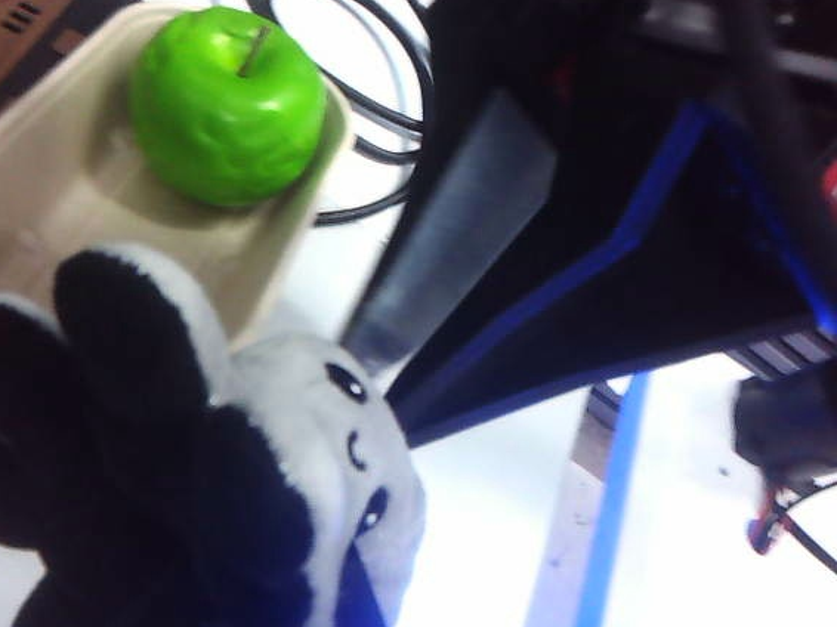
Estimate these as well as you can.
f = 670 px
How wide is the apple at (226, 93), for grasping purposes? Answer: 8 cm
